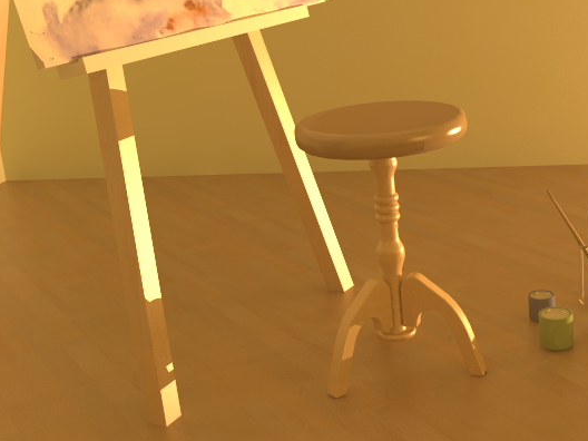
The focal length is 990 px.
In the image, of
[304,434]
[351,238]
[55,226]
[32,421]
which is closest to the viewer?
[304,434]

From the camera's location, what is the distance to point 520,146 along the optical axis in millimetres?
3584

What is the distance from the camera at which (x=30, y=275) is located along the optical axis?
3.00 metres

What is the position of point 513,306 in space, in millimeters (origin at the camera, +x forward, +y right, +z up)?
(2373, 532, -209)

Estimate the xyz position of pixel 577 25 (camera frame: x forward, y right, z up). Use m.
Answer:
(3.40, 0.99, 0.68)

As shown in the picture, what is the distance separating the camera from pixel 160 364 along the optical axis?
1997mm

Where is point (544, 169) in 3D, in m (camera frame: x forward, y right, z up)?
(3.52, 0.90, 0.18)

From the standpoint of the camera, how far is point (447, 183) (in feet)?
11.5

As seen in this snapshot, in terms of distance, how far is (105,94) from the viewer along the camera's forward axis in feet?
6.44

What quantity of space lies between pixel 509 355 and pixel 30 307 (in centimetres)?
133

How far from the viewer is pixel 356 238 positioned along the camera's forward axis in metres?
3.00

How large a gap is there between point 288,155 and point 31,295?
0.89 metres

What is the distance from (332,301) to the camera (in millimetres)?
2537

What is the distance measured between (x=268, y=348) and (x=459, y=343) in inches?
18.9

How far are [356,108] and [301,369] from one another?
0.58 metres

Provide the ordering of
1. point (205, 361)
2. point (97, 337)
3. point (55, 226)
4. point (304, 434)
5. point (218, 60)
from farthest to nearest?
point (218, 60) > point (55, 226) > point (97, 337) > point (205, 361) > point (304, 434)

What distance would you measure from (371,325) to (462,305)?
24 cm

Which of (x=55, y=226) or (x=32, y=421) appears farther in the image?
(x=55, y=226)

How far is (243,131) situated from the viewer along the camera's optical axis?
3875 millimetres

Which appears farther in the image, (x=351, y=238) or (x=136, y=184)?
(x=351, y=238)

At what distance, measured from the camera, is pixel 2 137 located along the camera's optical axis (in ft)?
13.8

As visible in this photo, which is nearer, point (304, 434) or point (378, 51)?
point (304, 434)

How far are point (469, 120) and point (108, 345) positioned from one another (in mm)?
1749
